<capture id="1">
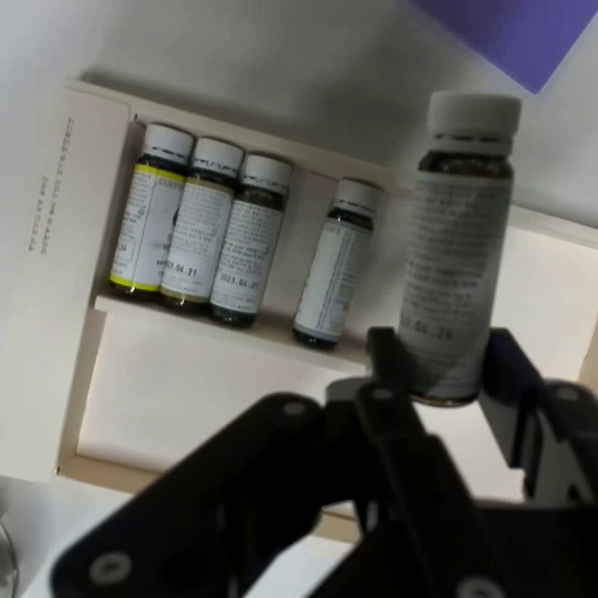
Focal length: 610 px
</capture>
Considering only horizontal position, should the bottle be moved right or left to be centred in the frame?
Left
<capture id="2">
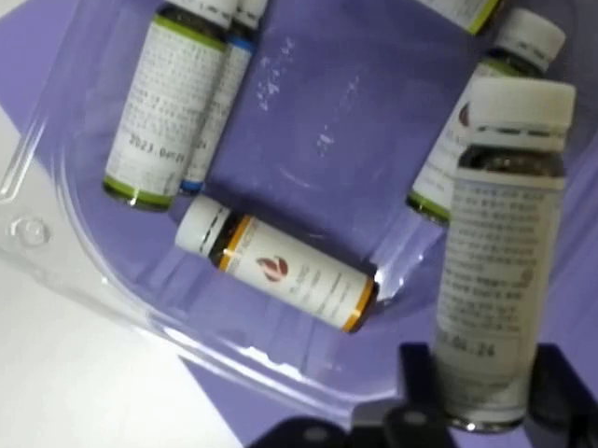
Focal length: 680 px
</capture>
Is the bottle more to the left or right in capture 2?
Left
